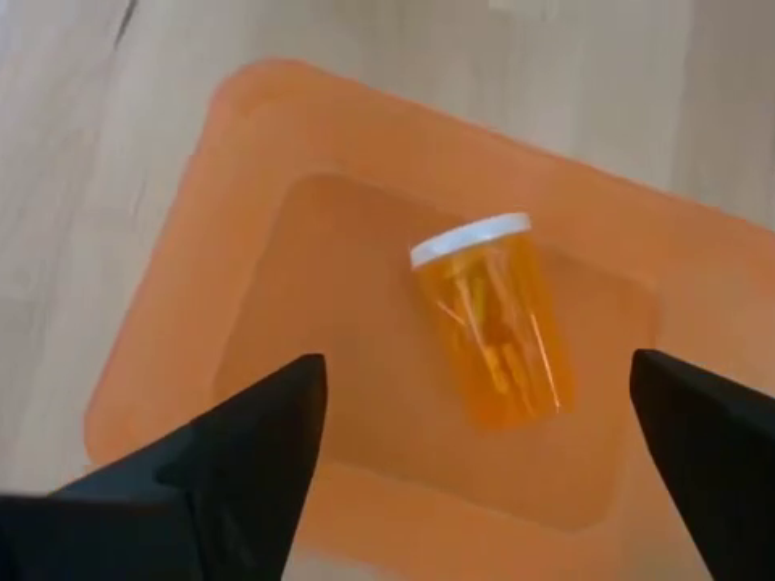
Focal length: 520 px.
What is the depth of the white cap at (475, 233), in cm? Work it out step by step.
Real size ≈ 4.3 cm
Edges: (410, 256), (528, 216)
Apparent size = √((528 − 410)² + (256 − 216)²) = 125 px
Depth = focal length × real size / apparent size = 520 × 4.3 / 125 = 17.9 cm
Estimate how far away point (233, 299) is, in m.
0.203
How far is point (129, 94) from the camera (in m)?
0.209
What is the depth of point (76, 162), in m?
0.204
